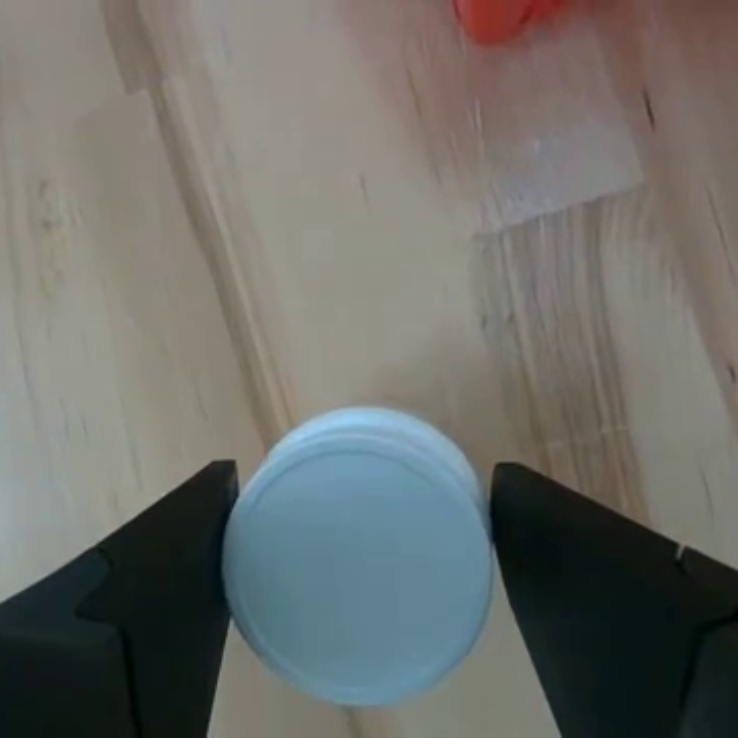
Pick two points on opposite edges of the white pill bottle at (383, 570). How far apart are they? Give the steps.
True span: about 3.5 cm
Edge pixels: (253, 477), (478, 638)
Span in pixels = sqrt((478 - 253)^2 + (638 - 477)^2) = 277 px
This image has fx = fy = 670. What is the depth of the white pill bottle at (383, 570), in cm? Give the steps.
Depth = focal length * true span / span in pixels = 670 * 3.5 / 277 = 8.5 cm
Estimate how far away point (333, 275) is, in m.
0.163
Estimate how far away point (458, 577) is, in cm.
8.4
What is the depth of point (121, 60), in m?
0.176
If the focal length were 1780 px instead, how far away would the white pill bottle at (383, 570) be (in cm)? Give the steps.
Depth = focal length * true span / span in pixels = 1780 * 3.5 / 277 = 22.5 cm
